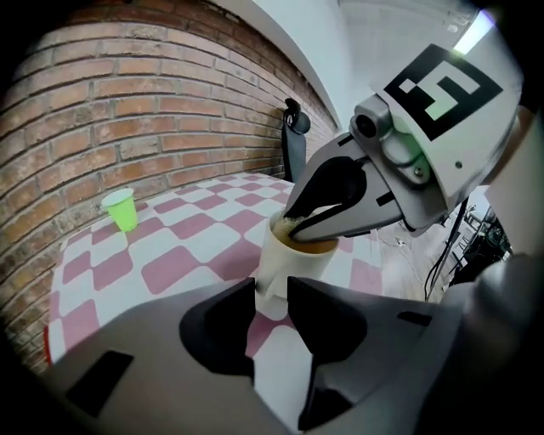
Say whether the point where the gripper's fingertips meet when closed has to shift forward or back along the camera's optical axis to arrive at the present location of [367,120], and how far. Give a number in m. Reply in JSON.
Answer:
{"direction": "back", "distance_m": 0.041}

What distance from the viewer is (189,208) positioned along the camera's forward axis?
0.994 feet

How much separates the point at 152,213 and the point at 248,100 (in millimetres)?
593

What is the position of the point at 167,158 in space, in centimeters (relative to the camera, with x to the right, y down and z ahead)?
(-32.8, -18.4, 31.8)

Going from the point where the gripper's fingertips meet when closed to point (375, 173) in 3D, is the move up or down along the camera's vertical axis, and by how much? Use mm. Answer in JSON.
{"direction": "up", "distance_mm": 87}

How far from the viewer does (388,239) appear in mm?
1694

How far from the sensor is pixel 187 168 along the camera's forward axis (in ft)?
1.284

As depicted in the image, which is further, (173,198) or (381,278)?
(173,198)

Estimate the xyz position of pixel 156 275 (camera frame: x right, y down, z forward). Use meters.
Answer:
(-0.171, 0.088, 0.144)

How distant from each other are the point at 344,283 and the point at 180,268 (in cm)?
26.2

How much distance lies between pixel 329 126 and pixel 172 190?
221.3cm

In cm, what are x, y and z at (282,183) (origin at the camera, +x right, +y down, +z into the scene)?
(4.9, -15.4, 57.3)

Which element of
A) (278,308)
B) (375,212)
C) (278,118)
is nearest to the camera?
(375,212)

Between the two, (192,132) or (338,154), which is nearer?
(338,154)

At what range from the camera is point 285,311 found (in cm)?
14.1

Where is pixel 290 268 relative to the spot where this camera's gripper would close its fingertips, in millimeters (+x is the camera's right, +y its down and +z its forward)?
(10, -2, 11)

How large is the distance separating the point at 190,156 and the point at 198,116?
14.2 cm

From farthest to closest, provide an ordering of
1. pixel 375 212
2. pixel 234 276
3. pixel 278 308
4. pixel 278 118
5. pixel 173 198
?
1. pixel 278 118
2. pixel 173 198
3. pixel 234 276
4. pixel 278 308
5. pixel 375 212

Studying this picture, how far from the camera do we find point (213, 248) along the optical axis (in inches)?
8.34

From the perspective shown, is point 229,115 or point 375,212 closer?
point 375,212

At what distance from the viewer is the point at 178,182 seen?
384mm

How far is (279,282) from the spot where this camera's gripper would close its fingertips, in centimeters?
2.9

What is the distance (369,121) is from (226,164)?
56.2 centimetres

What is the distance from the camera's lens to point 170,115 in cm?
26.5

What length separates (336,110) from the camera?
1209 mm

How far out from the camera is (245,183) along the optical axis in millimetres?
498

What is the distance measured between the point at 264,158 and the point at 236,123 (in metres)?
0.289
